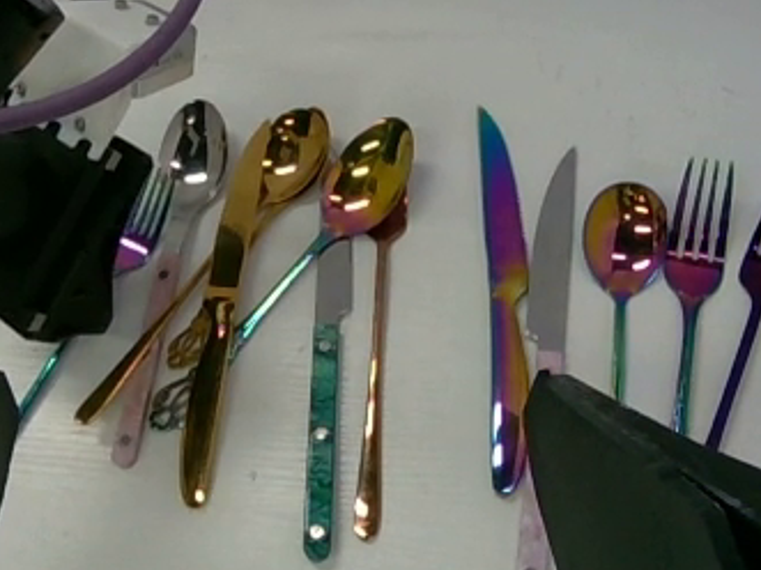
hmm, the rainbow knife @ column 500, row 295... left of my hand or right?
right
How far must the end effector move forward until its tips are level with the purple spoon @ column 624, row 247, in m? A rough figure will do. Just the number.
0.21
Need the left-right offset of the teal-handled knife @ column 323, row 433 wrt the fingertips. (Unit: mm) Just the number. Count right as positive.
27
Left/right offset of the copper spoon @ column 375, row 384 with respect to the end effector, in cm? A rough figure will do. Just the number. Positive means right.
5
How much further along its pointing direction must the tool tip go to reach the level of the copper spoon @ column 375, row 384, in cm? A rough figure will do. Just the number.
16
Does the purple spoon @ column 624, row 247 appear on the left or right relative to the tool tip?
right
